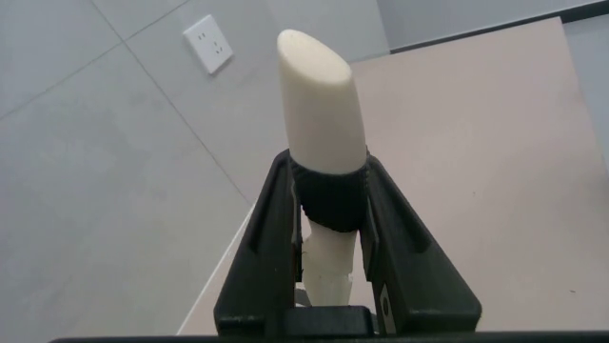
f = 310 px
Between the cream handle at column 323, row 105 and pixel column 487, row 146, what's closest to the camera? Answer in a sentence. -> Weighing the cream handle at column 323, row 105 against pixel column 487, row 146 for camera distance, the nearer is the cream handle at column 323, row 105.
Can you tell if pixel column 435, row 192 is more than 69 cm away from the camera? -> No.
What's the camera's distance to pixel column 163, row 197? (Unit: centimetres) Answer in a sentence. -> Seen from the camera, pixel column 163, row 197 lies at a depth of 49.7 cm.
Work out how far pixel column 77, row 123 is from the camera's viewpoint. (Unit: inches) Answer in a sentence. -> Pixel column 77, row 123 is at a depth of 15.6 in.
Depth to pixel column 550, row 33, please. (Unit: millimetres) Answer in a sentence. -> The distance from the camera to pixel column 550, row 33 is 726 mm.
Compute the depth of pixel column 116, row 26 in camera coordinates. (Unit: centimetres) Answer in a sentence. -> In camera coordinates, pixel column 116, row 26 has a depth of 43.8 cm.
